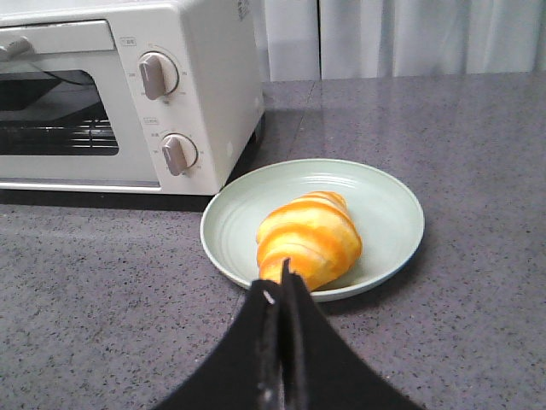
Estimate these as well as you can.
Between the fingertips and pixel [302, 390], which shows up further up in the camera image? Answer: the fingertips
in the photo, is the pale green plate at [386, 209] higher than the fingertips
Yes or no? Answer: yes
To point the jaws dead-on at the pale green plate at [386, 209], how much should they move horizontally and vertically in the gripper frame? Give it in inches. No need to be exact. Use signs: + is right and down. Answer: (4, 3)
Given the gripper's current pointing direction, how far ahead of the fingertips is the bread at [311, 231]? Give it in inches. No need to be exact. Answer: 7
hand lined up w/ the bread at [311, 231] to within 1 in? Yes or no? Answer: no
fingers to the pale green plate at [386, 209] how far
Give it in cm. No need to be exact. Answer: 30
